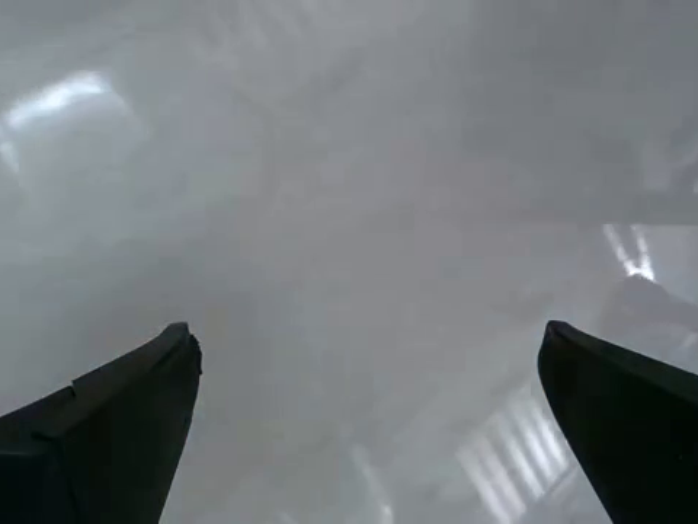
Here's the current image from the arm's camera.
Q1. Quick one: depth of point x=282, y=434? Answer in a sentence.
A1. The estimated depth of point x=282, y=434 from the camera is 19.9 cm.

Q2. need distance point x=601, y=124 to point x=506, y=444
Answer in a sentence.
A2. The estimated distance from point x=506, y=444 to point x=601, y=124 is 18.7 cm.

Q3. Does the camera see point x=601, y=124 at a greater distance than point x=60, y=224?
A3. yes

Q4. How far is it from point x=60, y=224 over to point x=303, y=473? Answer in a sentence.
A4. The direct distance between point x=60, y=224 and point x=303, y=473 works out to 14.1 cm.

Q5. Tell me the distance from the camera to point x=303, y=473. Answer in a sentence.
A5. The z-distance from the camera to point x=303, y=473 is 20.5 cm.

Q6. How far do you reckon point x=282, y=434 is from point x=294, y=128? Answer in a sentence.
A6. The estimated distance from point x=294, y=128 to point x=282, y=434 is 12.8 cm.

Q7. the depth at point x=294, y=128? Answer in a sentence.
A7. Judging by eye, point x=294, y=128 is 19.0 cm from the camera.

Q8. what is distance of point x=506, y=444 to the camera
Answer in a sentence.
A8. Along the camera's viewing axis, point x=506, y=444 is 26.0 cm out.

